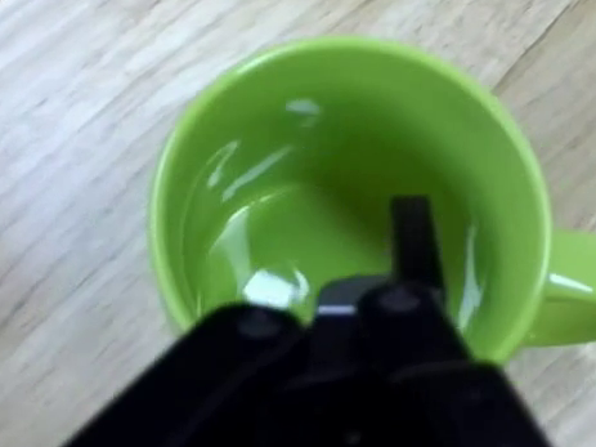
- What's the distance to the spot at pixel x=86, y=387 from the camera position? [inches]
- I'd say 10.9 in.
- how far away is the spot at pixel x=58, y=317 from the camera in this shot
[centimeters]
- That's 28.2 cm.
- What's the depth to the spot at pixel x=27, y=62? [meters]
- Roughly 0.304 m from the viewpoint.
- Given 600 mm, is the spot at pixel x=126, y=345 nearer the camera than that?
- yes
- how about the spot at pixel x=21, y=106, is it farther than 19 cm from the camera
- yes
